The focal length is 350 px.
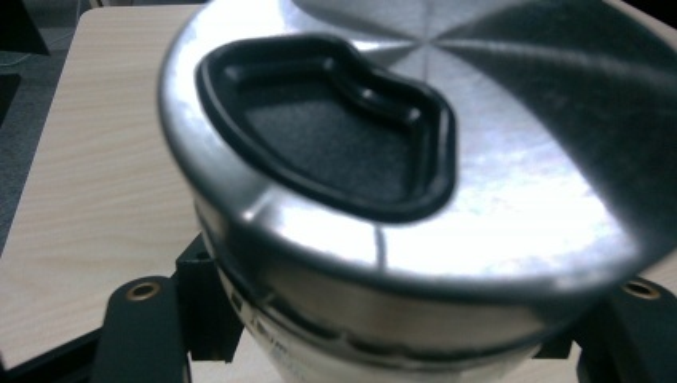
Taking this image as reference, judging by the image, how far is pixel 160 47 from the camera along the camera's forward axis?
1.200 feet

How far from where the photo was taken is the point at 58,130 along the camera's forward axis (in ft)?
1.00

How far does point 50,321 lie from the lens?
21.3cm

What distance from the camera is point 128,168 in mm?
292

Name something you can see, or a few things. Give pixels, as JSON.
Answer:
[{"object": "metal tin", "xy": [399, 184]}]

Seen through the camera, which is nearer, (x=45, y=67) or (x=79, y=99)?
(x=79, y=99)

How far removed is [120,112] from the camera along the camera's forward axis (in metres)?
0.31

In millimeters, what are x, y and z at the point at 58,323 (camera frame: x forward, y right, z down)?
(213, -174, 81)

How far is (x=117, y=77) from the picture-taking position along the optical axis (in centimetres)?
32.6

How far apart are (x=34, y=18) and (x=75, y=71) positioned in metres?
1.72

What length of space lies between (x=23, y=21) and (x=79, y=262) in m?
1.24

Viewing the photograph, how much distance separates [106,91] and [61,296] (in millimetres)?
189

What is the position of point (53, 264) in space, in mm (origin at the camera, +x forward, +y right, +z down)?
(236, -196, 50)

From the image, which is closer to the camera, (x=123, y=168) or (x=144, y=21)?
(x=123, y=168)

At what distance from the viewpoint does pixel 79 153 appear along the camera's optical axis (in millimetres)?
295

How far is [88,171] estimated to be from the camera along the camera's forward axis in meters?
0.29

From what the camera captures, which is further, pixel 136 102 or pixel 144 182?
pixel 136 102

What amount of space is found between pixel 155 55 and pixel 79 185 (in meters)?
0.16
